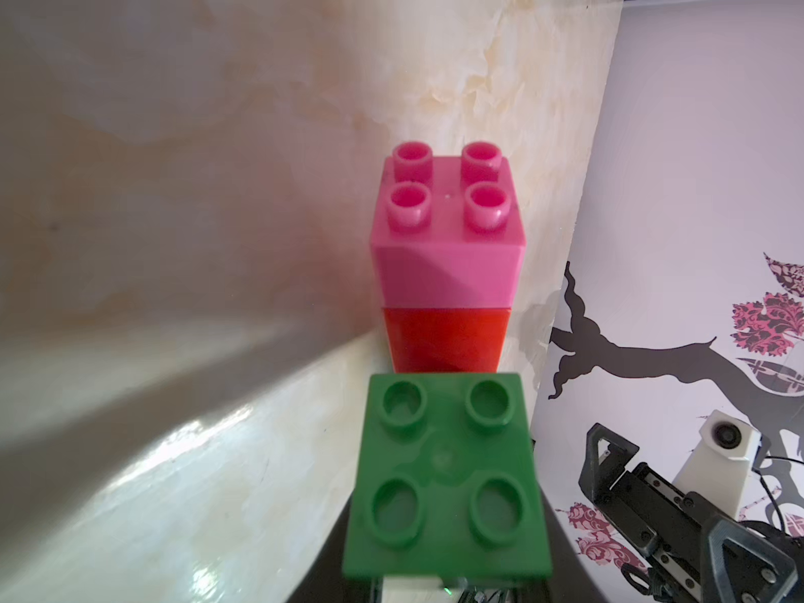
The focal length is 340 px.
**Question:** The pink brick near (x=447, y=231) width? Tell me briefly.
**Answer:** Looks like 3.1 cm.

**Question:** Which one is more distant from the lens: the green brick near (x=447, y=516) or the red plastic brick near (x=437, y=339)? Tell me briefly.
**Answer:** The red plastic brick is the more distant one.

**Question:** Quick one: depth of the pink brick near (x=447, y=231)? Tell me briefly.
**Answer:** The camera is 7.0 cm from the pink brick near (x=447, y=231).

